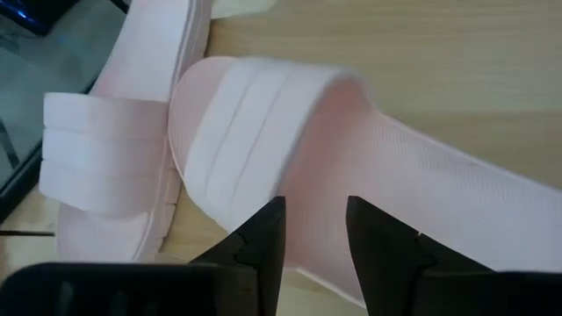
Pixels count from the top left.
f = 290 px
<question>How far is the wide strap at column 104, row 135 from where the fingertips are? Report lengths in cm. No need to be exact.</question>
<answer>15 cm</answer>
